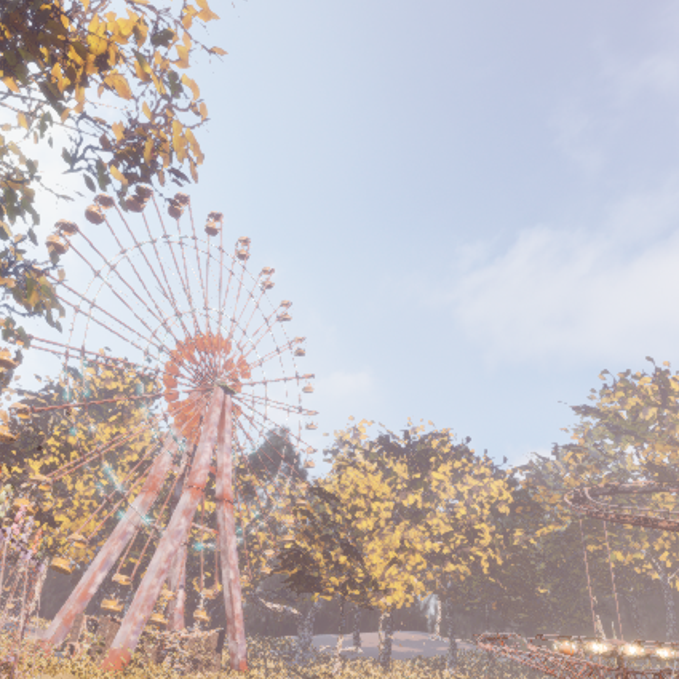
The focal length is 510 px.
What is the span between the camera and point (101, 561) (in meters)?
43.3

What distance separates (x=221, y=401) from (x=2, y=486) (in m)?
20.9

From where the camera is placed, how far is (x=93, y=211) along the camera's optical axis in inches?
1826

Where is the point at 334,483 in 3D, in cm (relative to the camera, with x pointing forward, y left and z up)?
(4960, 46, -1449)

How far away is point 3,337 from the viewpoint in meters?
25.2

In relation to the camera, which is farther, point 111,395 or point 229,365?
point 111,395

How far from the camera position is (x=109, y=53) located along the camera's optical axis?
61.2ft

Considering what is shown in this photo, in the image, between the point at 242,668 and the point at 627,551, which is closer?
the point at 242,668

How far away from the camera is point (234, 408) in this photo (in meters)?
60.2

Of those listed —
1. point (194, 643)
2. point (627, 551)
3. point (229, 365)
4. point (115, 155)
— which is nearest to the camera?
point (115, 155)

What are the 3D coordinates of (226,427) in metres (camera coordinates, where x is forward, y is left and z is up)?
(52.99, 11.88, -9.51)

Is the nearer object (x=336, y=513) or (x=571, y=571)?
(x=336, y=513)

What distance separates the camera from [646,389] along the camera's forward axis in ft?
233

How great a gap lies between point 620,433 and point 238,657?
58.8 metres

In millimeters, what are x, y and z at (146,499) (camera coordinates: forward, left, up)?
(48198, 18631, -15663)

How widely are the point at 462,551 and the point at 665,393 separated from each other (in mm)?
38744

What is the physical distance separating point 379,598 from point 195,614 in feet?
58.6

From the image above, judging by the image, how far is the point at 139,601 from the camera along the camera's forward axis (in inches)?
1488

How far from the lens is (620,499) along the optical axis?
65.3 m

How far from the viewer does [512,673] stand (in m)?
68.7

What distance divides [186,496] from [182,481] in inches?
297

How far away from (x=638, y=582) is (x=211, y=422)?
7107cm

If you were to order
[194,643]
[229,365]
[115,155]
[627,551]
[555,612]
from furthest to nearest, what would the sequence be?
[627,551] > [555,612] > [229,365] > [194,643] > [115,155]
